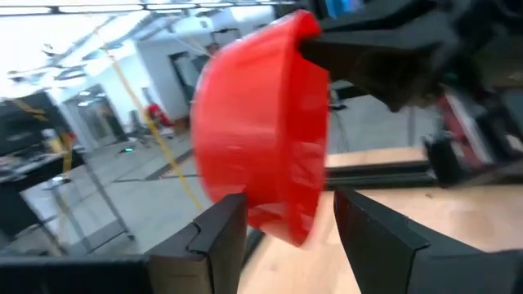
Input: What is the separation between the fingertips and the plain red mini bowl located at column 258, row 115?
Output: around 3.7 cm
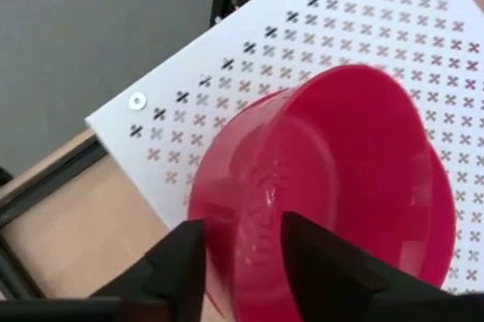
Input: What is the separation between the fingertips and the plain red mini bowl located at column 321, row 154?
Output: around 6.9 cm
